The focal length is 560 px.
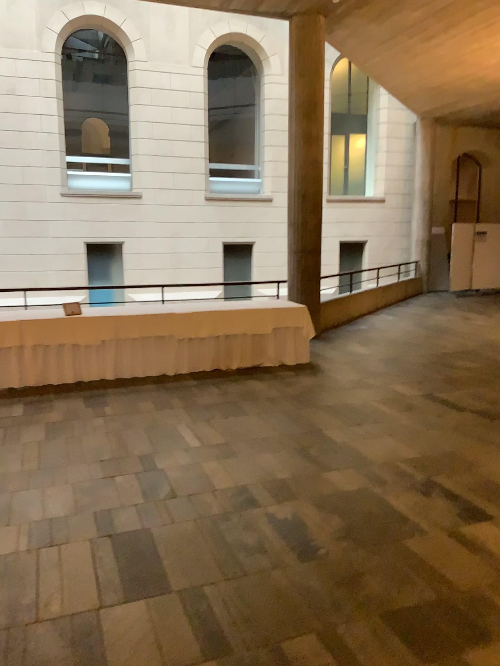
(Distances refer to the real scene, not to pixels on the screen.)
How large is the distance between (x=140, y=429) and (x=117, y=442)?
0.34 m

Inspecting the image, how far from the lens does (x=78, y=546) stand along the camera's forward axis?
112 inches

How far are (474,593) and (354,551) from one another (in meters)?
0.57

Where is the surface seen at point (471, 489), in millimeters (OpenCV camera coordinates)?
(1409, 1037, 3523)

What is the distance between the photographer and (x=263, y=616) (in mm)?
2318

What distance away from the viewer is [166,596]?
2.45m

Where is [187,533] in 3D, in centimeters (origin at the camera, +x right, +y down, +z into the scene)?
(-33, 111, 298)

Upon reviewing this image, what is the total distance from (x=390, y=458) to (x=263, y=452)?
928 millimetres

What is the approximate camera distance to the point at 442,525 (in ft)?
10.1

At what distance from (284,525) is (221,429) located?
1658 mm

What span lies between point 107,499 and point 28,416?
1938 mm

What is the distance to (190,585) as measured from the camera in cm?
252

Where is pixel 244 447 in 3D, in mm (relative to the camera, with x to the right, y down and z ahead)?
(-32, 929, 4234)

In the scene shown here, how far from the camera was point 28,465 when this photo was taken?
385 centimetres

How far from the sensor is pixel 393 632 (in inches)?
87.8

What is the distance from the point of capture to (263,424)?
15.7ft

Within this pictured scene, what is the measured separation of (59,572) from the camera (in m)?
2.63
